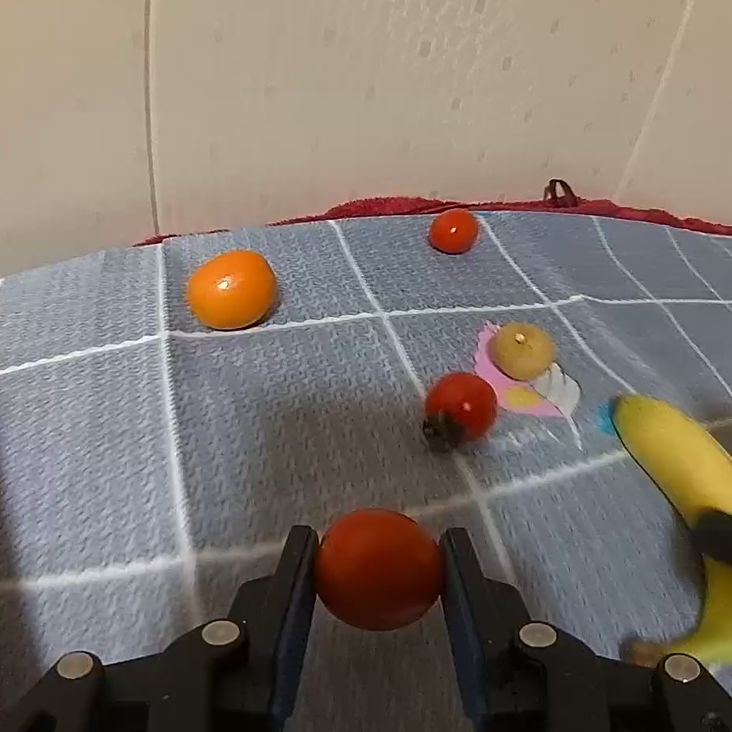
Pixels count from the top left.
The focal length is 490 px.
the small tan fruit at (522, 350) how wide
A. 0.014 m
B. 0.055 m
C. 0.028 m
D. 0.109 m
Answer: C.
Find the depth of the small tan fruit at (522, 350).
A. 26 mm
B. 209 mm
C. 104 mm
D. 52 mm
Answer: B.
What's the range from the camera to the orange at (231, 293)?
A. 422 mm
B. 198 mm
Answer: B.
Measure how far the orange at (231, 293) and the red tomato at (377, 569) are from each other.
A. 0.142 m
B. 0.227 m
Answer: A.
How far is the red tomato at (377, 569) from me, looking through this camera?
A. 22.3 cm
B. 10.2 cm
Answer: B.
